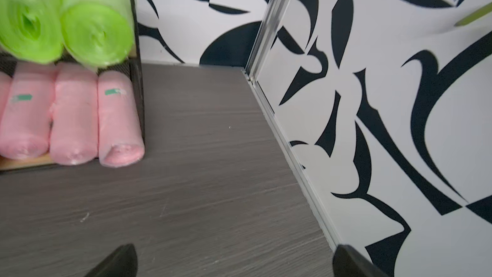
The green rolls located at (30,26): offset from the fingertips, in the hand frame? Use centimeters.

left: 15.3 cm / up: 8.5 cm / forward: 10.6 cm

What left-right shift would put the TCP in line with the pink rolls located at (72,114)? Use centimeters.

left: 21.5 cm

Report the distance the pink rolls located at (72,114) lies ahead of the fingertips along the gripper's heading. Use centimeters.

18.9 cm

